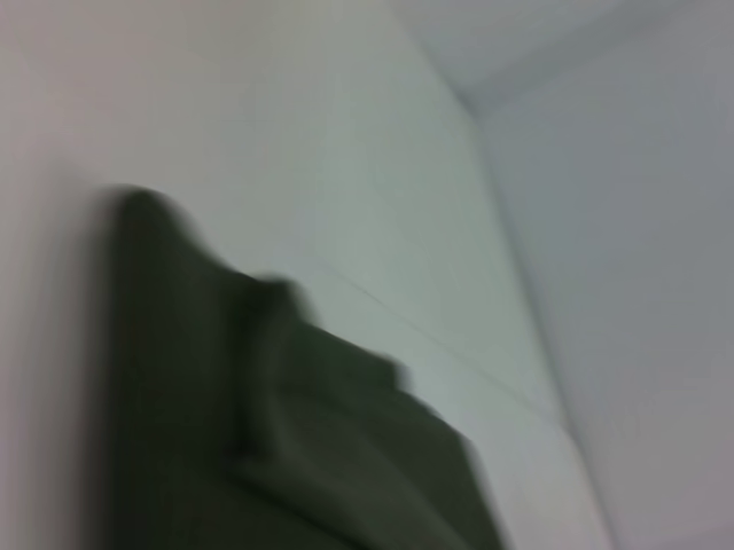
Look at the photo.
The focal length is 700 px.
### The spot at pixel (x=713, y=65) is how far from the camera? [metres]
approx. 0.858 metres

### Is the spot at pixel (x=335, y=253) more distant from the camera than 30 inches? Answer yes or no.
no

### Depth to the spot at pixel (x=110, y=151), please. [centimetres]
approx. 33.2 centimetres

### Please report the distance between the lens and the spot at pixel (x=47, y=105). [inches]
approx. 12.2 inches

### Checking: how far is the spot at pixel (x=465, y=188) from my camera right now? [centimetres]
approx. 98.1 centimetres

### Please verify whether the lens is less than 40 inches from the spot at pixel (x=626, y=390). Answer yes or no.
yes

